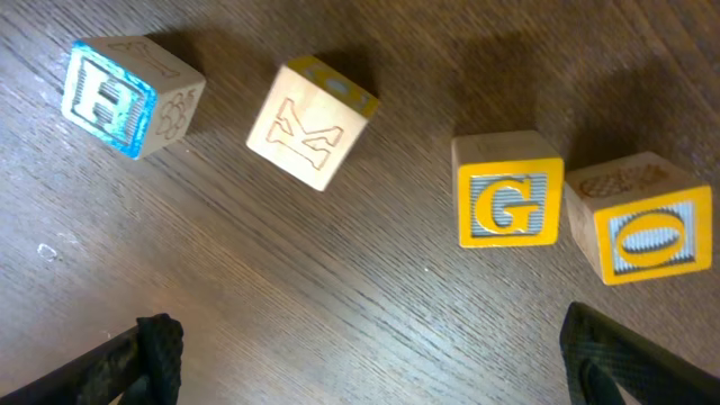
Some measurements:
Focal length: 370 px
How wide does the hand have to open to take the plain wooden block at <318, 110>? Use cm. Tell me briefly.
Best guess: 3.0 centimetres.
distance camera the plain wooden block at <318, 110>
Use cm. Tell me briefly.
11.2 centimetres from the camera.
